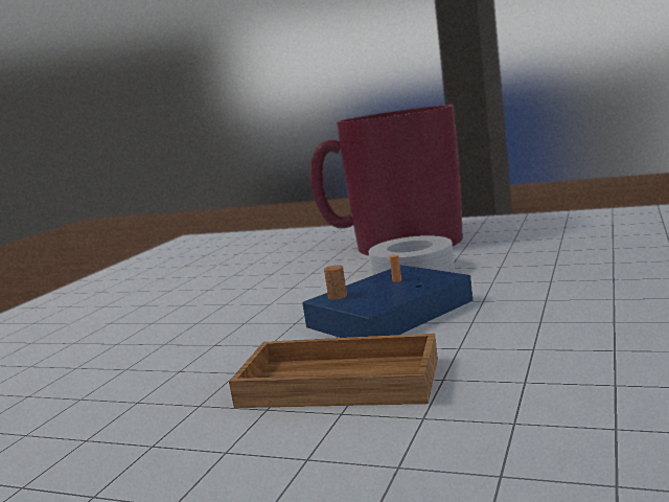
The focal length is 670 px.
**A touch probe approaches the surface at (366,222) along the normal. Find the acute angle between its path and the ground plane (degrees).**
About 3°

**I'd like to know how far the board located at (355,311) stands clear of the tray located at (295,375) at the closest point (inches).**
About 0.7 in

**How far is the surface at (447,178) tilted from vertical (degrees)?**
About 2°

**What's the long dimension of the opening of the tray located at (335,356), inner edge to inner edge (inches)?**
About 3.2 in

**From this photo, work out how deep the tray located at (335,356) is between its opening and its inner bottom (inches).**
About 0.4 in

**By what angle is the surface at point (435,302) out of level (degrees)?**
About 90°

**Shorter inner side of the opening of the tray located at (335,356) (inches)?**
About 1.6 in

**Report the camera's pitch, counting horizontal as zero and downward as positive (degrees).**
About 13°

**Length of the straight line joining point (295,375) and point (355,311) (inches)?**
About 2.2 in

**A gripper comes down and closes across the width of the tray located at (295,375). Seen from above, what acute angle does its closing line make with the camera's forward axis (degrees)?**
About 14°

